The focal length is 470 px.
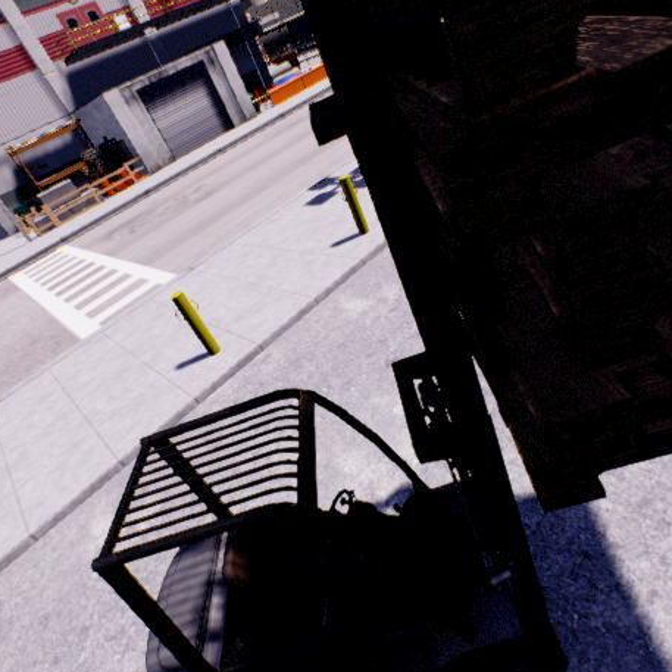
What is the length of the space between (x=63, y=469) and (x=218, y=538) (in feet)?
15.4

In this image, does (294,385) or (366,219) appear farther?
(366,219)

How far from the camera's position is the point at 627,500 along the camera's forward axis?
3.69 metres

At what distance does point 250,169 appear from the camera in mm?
20656

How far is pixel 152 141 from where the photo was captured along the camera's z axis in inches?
1165

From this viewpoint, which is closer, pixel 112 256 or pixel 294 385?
pixel 294 385

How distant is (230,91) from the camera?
3207 cm

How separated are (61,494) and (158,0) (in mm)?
37043

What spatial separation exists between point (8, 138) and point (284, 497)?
36776 mm

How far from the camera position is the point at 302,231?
11090 mm

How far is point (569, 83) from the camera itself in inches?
26.6

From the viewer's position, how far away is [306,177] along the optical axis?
52.5 ft

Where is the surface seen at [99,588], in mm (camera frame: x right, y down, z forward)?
(-2535, 2709, 5063)

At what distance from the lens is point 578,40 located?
95 centimetres

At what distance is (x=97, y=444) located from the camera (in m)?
7.09

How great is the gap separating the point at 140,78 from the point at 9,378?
23.9 meters

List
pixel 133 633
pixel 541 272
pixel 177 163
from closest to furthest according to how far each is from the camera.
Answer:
pixel 541 272, pixel 133 633, pixel 177 163

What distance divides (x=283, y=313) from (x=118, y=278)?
9.08m

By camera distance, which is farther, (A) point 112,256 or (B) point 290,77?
(B) point 290,77

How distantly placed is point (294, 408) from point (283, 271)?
727 cm

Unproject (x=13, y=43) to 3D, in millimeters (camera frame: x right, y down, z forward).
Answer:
(-20631, -18751, 30665)

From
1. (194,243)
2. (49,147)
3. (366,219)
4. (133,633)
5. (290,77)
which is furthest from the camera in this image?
(290,77)

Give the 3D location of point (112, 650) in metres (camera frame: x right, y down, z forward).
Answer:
(-2.09, 2.94, 4.41)
